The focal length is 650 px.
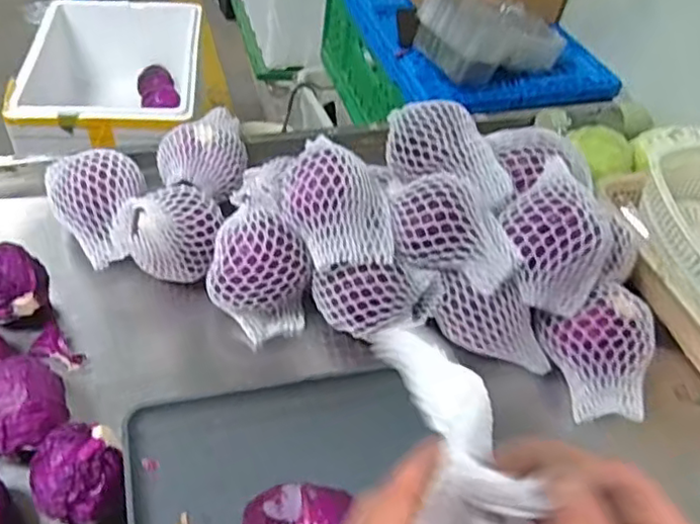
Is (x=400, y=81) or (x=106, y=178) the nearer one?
(x=106, y=178)

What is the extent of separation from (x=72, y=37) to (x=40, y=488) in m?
1.580

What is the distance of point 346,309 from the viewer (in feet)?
2.647

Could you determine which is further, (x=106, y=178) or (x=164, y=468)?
(x=106, y=178)

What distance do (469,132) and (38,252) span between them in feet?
2.006

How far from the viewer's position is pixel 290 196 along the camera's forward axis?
32.18 inches

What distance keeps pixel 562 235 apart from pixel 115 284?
57.6 cm

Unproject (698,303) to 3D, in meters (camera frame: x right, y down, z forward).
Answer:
(0.418, 0.052, 0.857)

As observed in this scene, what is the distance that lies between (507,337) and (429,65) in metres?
0.656

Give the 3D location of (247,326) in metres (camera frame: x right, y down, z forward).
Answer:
(-0.134, 0.083, 0.828)

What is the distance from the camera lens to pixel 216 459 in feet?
1.911

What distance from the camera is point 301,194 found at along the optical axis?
80.1 cm

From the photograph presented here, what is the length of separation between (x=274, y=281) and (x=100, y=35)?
1374 millimetres

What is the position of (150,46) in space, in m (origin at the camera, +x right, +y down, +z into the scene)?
(-0.587, -0.633, 1.859)

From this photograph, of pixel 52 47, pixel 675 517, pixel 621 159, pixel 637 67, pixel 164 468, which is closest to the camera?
pixel 675 517

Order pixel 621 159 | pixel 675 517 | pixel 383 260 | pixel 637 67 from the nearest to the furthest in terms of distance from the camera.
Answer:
1. pixel 675 517
2. pixel 383 260
3. pixel 621 159
4. pixel 637 67

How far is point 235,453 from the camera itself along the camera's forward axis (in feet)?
1.922

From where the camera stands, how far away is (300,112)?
1681mm

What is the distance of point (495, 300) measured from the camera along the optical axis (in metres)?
0.801

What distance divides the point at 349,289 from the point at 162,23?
135.1cm

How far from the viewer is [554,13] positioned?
1390 millimetres

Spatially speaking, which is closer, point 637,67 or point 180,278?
point 180,278

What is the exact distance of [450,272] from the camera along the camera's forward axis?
804mm
